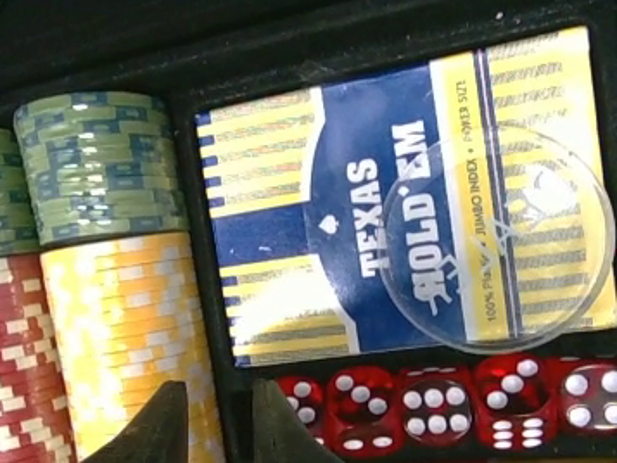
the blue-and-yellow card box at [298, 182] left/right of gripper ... right
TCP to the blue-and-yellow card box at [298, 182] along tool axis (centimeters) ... 4.8
